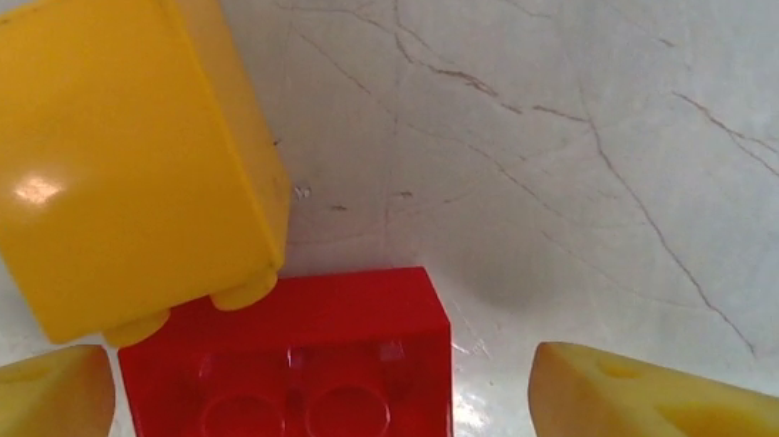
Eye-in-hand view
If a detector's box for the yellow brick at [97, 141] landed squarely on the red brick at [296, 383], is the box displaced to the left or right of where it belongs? right
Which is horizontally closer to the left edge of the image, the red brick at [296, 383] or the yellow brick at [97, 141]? the yellow brick
